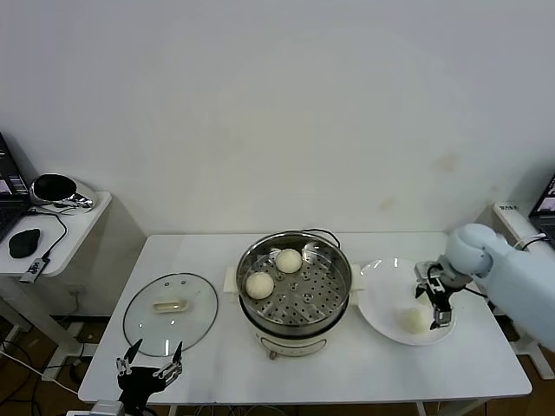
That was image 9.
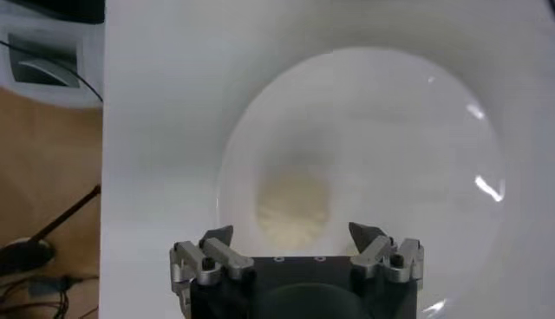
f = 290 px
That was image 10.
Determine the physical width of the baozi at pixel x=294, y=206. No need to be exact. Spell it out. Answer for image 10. three inches
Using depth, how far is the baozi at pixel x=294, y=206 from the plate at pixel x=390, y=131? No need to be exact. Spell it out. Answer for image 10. five inches
